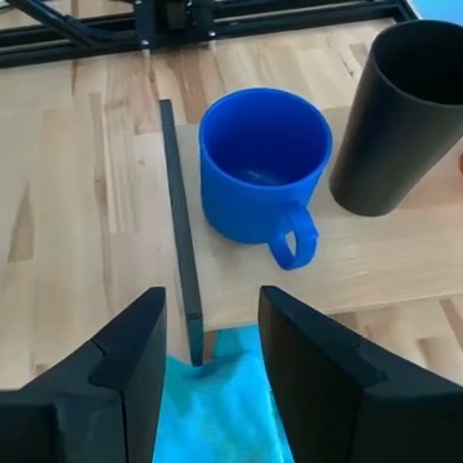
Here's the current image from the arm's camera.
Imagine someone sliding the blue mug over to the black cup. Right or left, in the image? right
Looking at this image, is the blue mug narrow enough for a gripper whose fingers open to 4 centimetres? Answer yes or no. no
